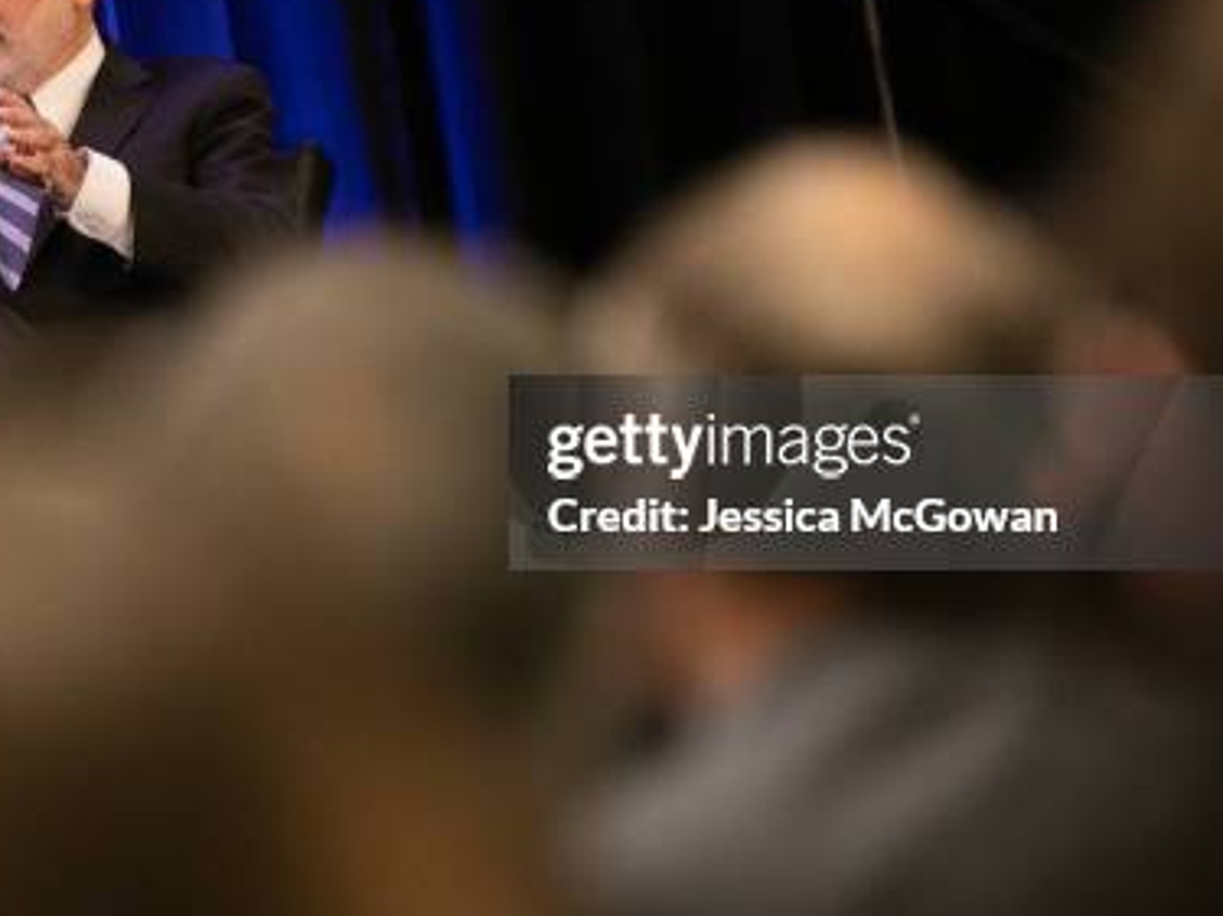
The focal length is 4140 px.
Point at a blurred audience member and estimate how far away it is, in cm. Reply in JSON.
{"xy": [872, 663], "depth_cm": 222.7}
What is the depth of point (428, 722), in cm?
211.3
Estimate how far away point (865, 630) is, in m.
2.25
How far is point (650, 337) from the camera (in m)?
2.31
